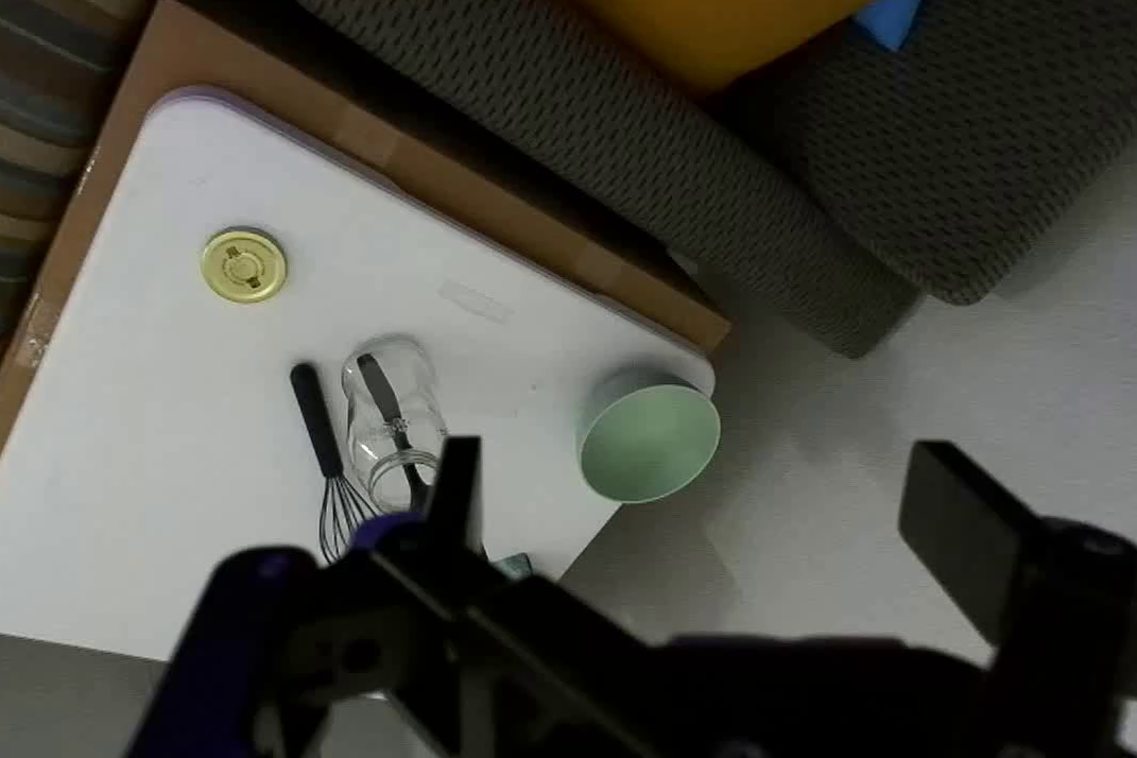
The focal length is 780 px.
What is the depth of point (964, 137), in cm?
76.1
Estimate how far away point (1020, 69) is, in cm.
73.1
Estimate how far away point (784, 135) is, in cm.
85.3
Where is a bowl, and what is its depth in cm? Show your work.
Position in the image: (650, 447)
Edge pixels: (579, 436), (720, 436)
Size in pixels = 720 - 579 = 141 px
Real size: about 15.5 cm
Distance from the camera = focal length * real size / size in pixels = 780 * 15.5 / 141 = 85.7 cm
